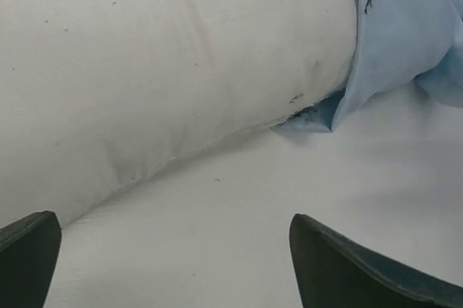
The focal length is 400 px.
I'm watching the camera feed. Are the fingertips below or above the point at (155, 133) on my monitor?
below

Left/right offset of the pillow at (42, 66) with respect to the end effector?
left: 2.6 in

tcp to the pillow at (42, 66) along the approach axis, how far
approximately 3.3 in

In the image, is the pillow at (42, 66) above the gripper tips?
yes

